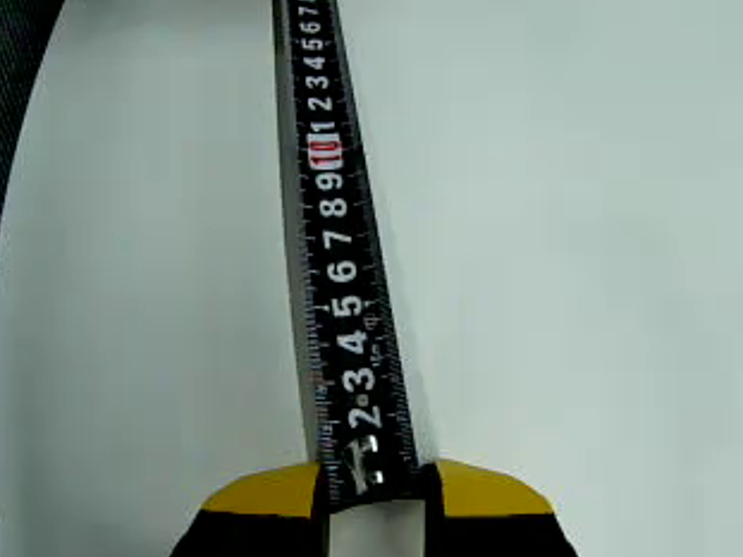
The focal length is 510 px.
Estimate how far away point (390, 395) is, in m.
0.116
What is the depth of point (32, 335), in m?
0.140
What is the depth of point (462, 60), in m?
0.184
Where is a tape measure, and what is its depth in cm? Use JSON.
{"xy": [342, 311], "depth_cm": 12.7}
